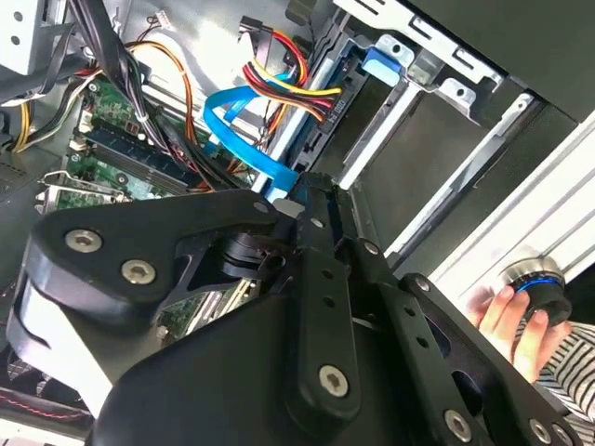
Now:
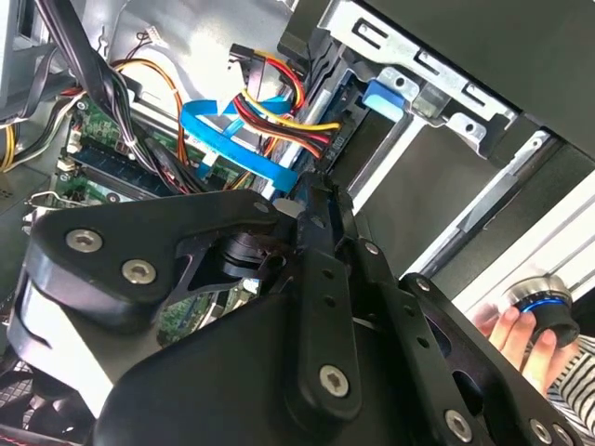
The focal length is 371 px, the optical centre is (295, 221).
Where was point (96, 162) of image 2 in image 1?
[107, 141]
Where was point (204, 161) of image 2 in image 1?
[210, 139]
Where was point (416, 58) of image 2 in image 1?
[411, 23]
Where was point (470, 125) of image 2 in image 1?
[461, 90]
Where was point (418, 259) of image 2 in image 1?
[414, 220]
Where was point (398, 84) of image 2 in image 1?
[394, 50]
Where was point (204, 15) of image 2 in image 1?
[210, 1]
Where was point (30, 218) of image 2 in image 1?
[42, 197]
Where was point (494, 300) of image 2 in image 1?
[489, 282]
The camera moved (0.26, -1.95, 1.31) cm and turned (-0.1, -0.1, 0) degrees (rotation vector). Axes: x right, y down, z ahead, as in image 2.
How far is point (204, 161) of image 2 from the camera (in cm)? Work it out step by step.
Same point in image 1: (210, 139)
Lens distortion: small
With the camera's turn undone = (210, 139) rotated by (0.1, 0.1, 0) degrees = (211, 138)
Parallax in y = 138 − 161 = -23 px
Pixels from centre = 138 − 221 = -83 px
Depth = (focal length × move down − pixels from centre × move ahead) ÷ parallax = (371 × (-1.95) − (-83) × 1.31) ÷ (-23) = (-723.45 − (-108.73)) ÷ (-23) = -614.72 ÷ (-23) = 26.7 cm
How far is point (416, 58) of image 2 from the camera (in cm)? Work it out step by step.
Same point in image 1: (411, 23)
Lens distortion: small
With the camera's turn undone = (411, 23) rotated by (0.1, 0.1, 0) degrees = (412, 22)
Parallax in y = 22 − 58 = -36 px
Pixels from centre = 22 − 221 = -199 px
Depth = (focal length × move down − pixels from centre × move ahead) ÷ parallax = (371 × (-1.95) − (-199) × 1.31) ÷ (-36) = (-723.45 − (-260.69)) ÷ (-36) = -462.76 ÷ (-36) = 12.9 cm
